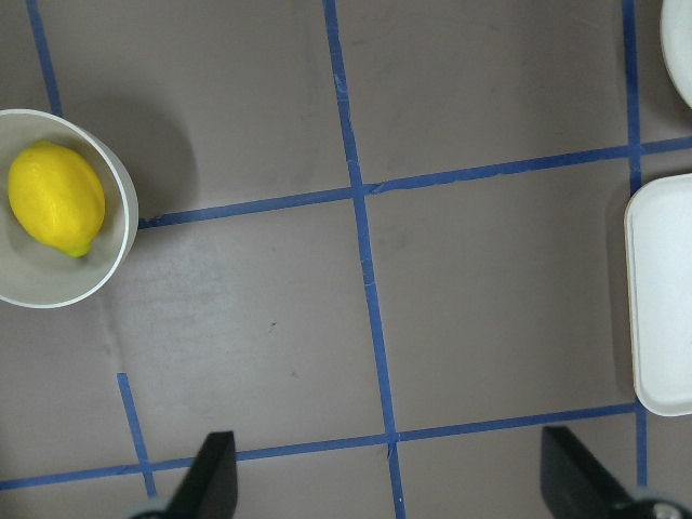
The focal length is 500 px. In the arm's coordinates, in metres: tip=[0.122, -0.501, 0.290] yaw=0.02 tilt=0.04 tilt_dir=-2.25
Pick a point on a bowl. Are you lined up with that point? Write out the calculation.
Bowl: at (41, 278)
Going straight down, the gripper lands at: (370, 277)
Offset right in the picture ≈ -0.276 m
Offset up in the picture ≈ 0.011 m
Picture right, in the arm's axes = (cos(yaw), sin(yaw)) = (cos(0.02), sin(0.02)) = (1.000, 0.020)
Picture up, in the arm's axes = (-sin(yaw), cos(yaw)) = (-0.020, 1.000)
Move = offset right × picture right + offset up × picture up = -0.276 × (1.000, 0.020) + 0.011 × (-0.020, 1.000) = (-0.276, 0.005) m
Goal = tip + move = (0.122, -0.501) + (-0.276, 0.005) = (-0.154, -0.496) m
Distance to move = √((-0.276)² + 0.005²) = 0.276 m
Lined up (within 0.02 m)? 0.276 ≥ 0.02, so no
